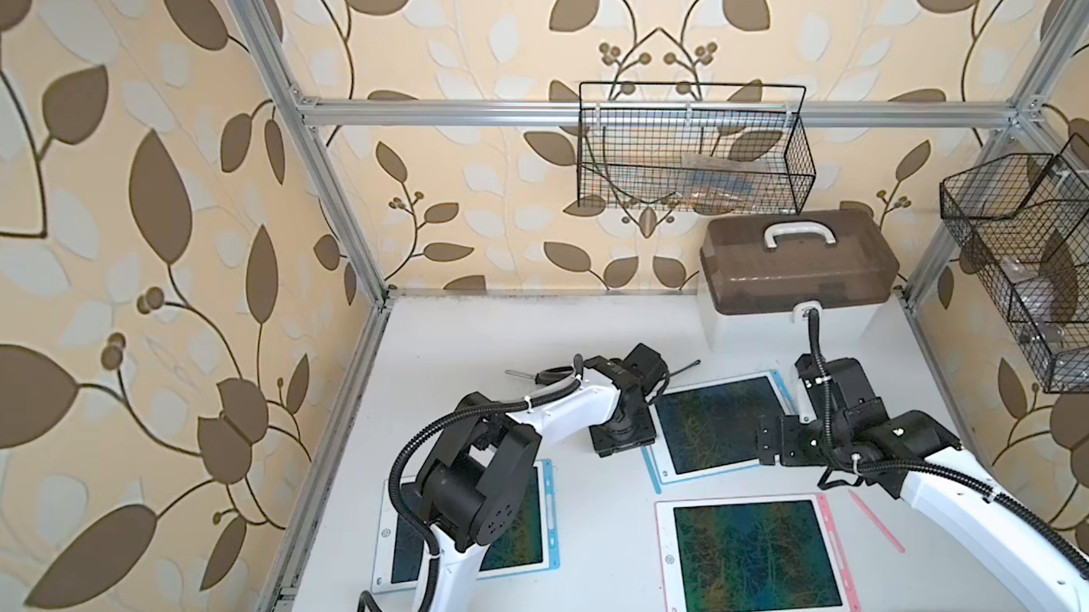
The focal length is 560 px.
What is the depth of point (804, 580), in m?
0.85
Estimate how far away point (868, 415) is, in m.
0.61
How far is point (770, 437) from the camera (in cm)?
74.7
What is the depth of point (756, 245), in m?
1.02
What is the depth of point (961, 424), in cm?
107.9
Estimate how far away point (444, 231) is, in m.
1.14
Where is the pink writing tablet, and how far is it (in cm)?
(783, 562), 86.7 cm
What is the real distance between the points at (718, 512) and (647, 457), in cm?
15.3
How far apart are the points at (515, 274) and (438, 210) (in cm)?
21.3
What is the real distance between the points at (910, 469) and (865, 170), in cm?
69.7
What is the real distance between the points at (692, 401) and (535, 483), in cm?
32.8
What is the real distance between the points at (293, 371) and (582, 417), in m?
0.60
